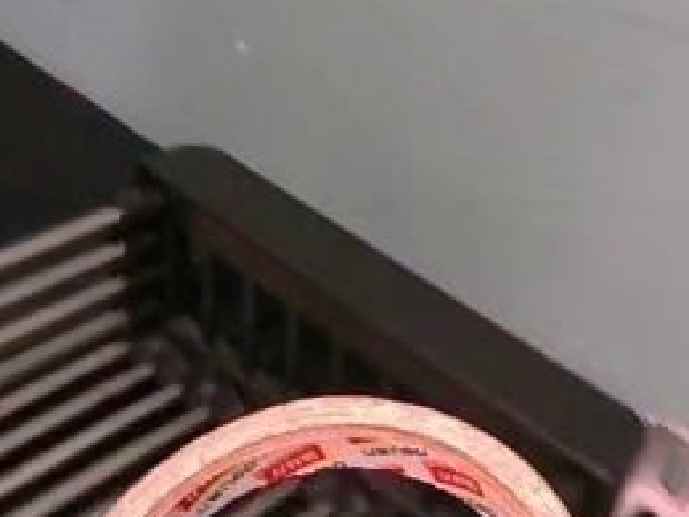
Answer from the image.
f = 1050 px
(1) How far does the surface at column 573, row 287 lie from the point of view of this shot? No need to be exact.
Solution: 17 inches
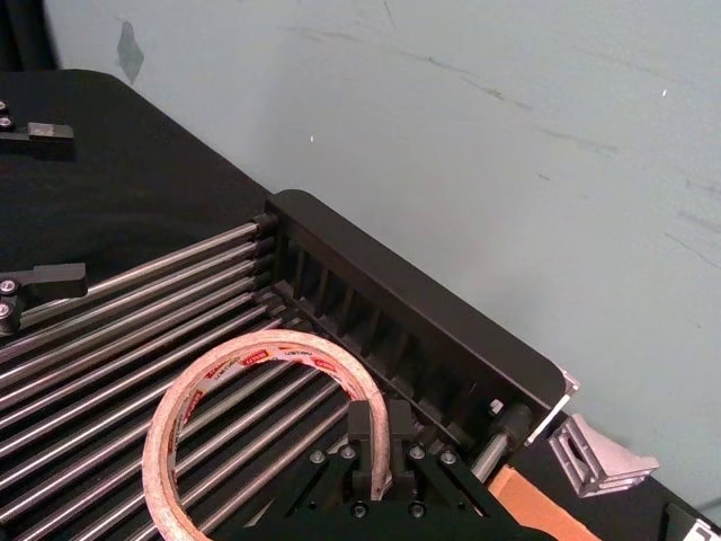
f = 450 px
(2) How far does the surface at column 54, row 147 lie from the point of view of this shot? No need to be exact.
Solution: 8 inches
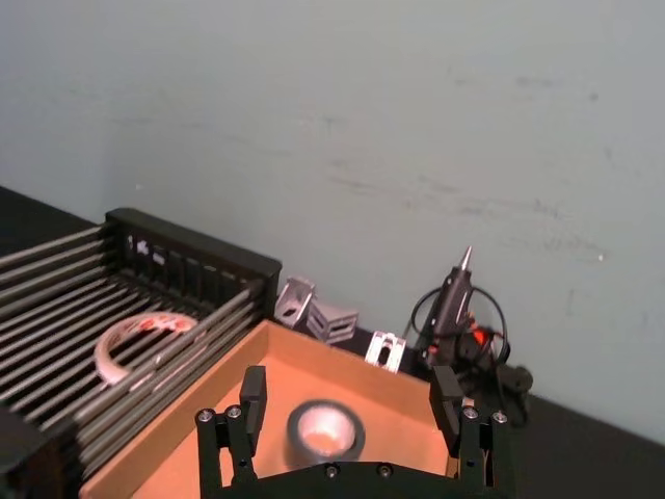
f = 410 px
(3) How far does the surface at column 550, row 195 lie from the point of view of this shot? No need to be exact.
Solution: 14 inches
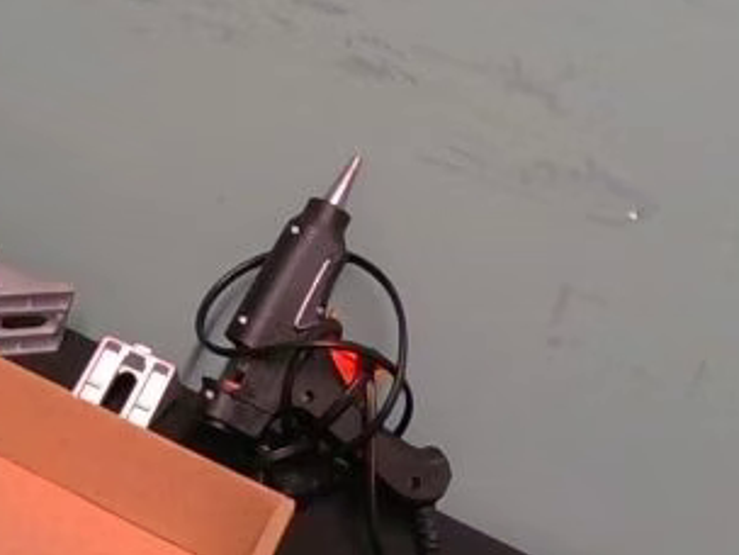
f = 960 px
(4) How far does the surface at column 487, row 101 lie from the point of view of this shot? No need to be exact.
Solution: 15 inches
